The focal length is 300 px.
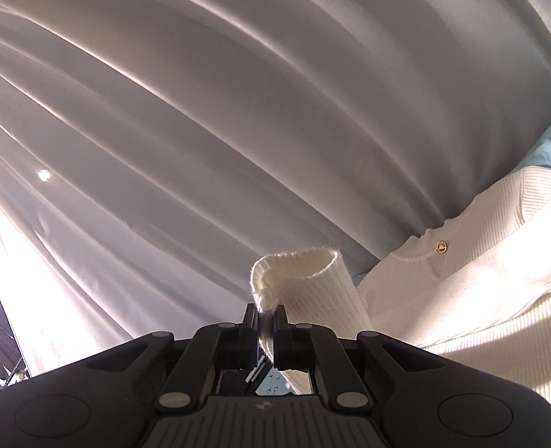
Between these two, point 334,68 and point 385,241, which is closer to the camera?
point 334,68

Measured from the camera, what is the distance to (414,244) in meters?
0.437

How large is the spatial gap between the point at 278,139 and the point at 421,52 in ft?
0.865

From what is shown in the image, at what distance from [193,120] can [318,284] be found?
1.464 ft

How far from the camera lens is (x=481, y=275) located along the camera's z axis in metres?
0.262

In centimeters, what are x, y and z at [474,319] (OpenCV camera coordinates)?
(20.0, 9.1, 24.6)

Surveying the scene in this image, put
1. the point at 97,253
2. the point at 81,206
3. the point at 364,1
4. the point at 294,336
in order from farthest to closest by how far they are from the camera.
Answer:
the point at 97,253
the point at 81,206
the point at 364,1
the point at 294,336

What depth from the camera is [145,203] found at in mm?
664

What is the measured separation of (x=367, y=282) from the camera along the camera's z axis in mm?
478

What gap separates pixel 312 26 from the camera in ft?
1.203

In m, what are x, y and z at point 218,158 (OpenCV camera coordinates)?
(-0.103, -0.119, 0.542)

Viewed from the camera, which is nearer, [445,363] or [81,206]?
[445,363]

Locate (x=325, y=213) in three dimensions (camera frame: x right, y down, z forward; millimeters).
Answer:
(86, -18, 521)

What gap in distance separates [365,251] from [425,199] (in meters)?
0.161

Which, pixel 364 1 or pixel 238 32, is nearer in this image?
pixel 364 1

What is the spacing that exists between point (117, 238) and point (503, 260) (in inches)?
34.34

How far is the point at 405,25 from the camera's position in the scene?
0.326 m

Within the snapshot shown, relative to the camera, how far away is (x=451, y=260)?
0.337m

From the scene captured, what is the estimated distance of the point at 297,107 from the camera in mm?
450

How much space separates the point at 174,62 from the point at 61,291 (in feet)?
2.999

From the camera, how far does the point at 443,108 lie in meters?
0.383

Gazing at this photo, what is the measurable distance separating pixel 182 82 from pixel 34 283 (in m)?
0.948

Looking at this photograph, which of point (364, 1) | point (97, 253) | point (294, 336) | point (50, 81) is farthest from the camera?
point (97, 253)
